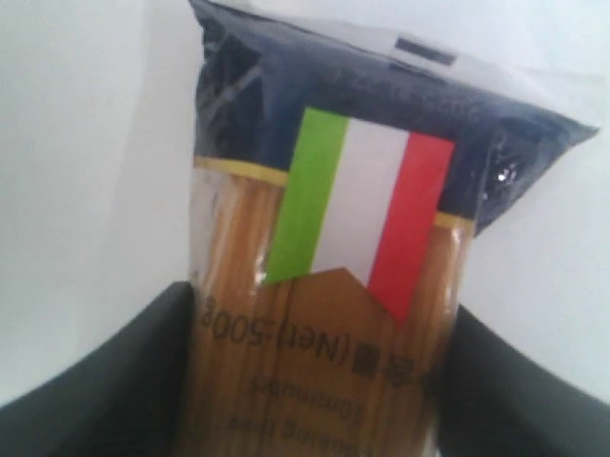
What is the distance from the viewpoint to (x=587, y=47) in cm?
14.4

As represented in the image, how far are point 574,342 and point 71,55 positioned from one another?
0.580 ft

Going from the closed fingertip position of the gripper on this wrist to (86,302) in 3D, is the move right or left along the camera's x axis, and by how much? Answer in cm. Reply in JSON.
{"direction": "left", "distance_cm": 6.7}

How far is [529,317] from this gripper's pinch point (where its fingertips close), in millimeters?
74

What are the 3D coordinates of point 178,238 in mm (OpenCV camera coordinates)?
(-39, 10, 144)

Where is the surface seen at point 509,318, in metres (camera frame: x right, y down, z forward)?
(0.063, 0.035, 0.146)

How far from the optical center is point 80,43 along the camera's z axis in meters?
0.144

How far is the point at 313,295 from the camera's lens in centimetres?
9.6

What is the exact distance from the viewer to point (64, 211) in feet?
0.476

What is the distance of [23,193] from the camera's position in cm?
14.5

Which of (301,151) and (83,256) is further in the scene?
(83,256)

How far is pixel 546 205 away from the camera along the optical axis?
0.145 metres

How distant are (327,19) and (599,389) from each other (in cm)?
14.1

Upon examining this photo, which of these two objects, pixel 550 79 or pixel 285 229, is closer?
pixel 285 229

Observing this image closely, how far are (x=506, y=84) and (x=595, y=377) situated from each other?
94 millimetres

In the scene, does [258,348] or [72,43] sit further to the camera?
[72,43]

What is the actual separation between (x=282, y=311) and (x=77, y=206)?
0.278ft

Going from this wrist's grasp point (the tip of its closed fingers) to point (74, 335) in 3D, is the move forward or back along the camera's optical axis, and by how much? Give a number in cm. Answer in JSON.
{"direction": "forward", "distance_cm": 2.6}

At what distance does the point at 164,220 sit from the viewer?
0.143 meters

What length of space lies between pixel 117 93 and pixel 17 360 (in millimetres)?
88

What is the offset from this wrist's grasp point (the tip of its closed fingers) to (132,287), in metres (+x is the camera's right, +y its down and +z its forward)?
(-0.052, -0.007, 0.025)

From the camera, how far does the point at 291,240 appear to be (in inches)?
3.78

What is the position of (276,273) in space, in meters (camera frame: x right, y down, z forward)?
(-0.006, 0.014, 0.096)

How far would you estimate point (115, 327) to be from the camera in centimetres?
14.6

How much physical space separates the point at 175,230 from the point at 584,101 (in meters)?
0.131
